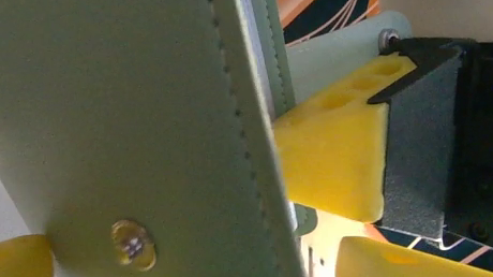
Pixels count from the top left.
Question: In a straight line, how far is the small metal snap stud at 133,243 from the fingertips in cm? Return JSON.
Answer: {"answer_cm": 2.1}

